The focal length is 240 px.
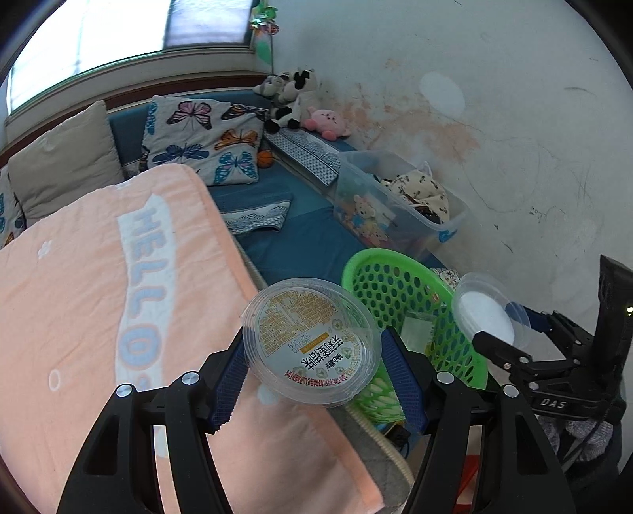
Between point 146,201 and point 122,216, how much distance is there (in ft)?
0.182

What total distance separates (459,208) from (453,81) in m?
0.487

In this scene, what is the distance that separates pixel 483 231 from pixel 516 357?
790 mm

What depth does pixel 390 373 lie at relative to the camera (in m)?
0.100

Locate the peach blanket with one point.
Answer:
(99,297)

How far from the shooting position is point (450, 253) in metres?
0.871

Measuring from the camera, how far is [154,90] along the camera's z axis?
2.759ft

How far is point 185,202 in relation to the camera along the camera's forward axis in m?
0.365

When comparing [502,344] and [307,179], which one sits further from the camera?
[307,179]

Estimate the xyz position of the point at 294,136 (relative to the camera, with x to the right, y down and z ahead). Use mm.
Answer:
(-105, -637, 1045)

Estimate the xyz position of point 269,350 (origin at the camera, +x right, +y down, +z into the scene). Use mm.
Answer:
(-22, 37, 107)

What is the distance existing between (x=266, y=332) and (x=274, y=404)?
0.135 meters

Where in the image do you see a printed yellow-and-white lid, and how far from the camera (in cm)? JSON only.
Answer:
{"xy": [311, 342], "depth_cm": 11.5}

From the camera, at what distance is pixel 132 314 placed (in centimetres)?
22.3

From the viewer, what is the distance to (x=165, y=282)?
0.262 metres

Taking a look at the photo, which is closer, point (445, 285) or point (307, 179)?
point (445, 285)

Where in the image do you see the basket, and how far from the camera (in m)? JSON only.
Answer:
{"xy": [392, 289], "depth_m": 0.427}

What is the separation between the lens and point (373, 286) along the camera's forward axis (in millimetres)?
418

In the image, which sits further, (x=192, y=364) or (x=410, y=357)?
(x=192, y=364)

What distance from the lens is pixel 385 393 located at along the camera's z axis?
0.756 feet
